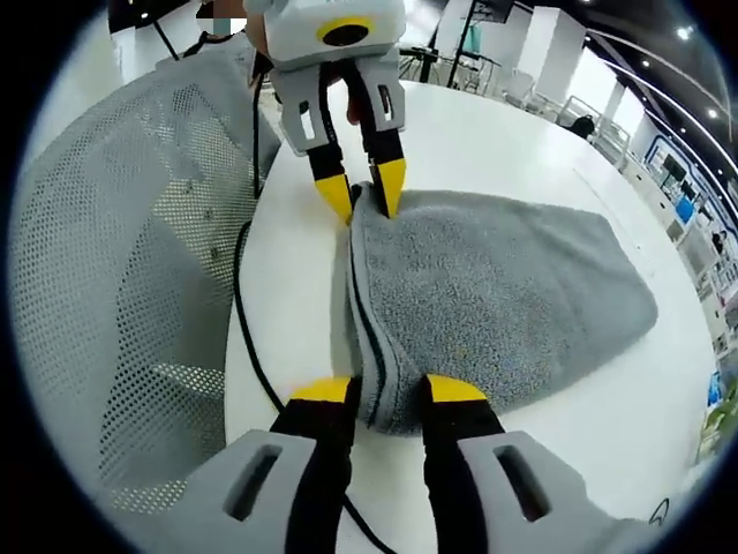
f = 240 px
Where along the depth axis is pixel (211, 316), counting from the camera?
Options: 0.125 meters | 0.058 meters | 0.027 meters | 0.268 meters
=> 0.125 meters
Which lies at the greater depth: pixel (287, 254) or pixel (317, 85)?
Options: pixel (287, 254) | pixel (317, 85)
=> pixel (287, 254)
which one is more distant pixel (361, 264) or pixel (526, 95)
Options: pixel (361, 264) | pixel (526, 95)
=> pixel (526, 95)
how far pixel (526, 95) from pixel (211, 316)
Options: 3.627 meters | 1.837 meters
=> 3.627 meters
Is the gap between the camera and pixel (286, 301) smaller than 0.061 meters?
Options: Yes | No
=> No
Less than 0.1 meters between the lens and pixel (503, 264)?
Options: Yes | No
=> No
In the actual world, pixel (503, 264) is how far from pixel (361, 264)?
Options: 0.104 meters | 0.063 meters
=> 0.104 meters
